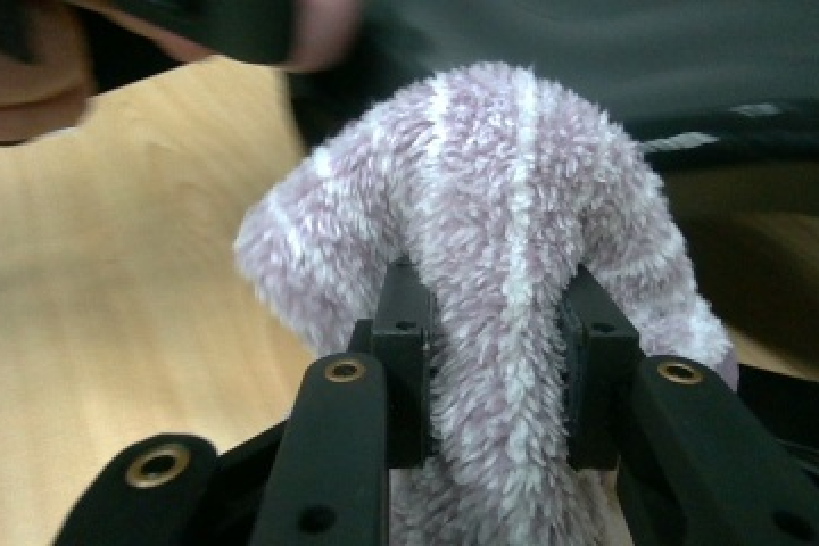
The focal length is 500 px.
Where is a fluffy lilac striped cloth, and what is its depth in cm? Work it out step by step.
Pixel: (499, 228)
Endpoints: (382, 102), (601, 498)
Apparent size = √((601 − 382)² + (498 − 102)²) = 453 px
Physical size ≈ 8.3 cm
Distance = focal length × physical size / apparent size = 500 × 8.3 / 453 = 9.2 cm
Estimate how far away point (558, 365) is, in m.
0.084
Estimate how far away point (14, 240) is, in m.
0.264
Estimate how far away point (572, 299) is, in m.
0.087
